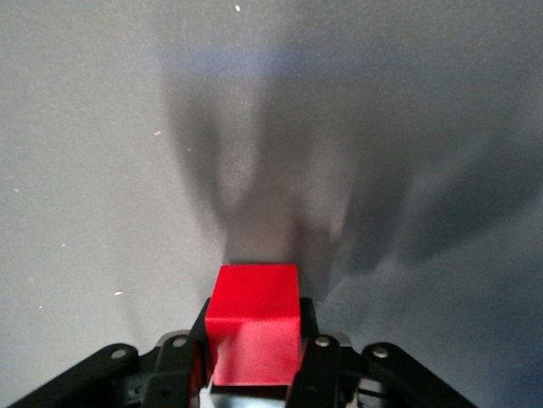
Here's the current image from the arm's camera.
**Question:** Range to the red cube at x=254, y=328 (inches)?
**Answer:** roughly 4.7 in

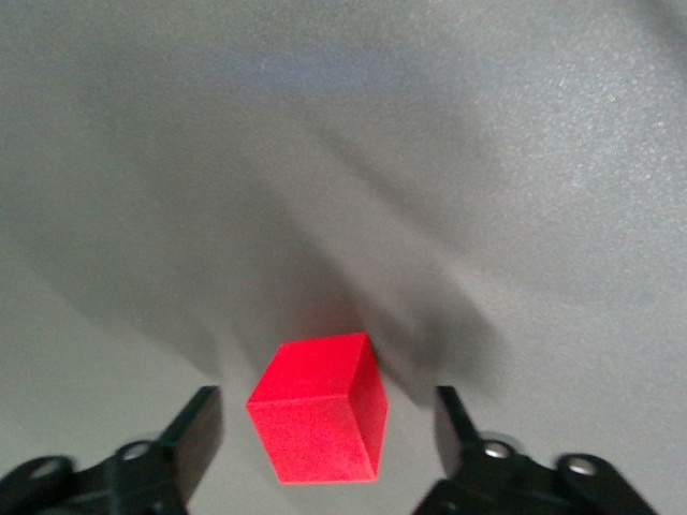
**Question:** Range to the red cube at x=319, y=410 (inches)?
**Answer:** roughly 5.0 in

